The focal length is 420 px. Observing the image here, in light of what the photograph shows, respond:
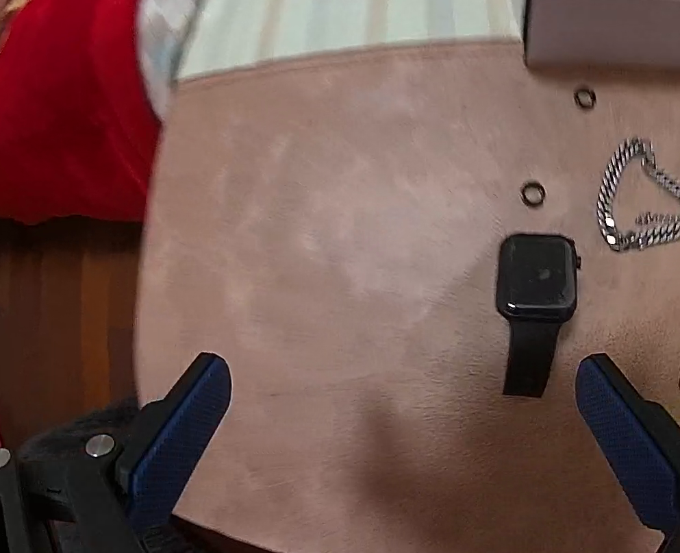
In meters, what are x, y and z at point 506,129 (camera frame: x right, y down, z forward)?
(0.090, -0.080, 0.206)

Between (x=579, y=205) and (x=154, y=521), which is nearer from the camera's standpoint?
(x=154, y=521)

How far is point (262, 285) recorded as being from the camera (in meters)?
0.25

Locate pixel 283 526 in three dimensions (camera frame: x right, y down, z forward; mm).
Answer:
(-40, 156, 228)

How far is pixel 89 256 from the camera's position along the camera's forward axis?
3.055ft

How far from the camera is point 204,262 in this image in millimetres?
262

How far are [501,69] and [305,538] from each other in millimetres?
306

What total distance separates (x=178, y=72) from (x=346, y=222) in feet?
0.66

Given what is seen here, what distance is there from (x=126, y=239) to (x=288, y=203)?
0.80 m

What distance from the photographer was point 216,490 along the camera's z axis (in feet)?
0.80

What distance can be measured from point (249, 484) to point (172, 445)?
0.18 m

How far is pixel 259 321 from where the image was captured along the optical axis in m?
0.24

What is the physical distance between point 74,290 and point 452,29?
107.5cm

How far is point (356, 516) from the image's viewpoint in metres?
0.21

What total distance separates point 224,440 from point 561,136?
269 millimetres

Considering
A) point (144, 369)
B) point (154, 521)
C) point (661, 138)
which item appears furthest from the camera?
point (144, 369)

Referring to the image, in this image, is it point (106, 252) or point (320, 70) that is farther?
point (106, 252)

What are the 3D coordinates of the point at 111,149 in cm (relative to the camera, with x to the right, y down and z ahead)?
(-24.9, -12.6, 38.6)

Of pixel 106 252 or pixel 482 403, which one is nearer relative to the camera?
pixel 482 403

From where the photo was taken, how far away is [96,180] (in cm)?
45.1

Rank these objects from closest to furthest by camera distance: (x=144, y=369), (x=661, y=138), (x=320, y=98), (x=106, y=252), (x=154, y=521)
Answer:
(x=154, y=521) < (x=661, y=138) < (x=320, y=98) < (x=144, y=369) < (x=106, y=252)

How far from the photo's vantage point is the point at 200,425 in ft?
0.32

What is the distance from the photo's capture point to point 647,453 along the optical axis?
65 mm
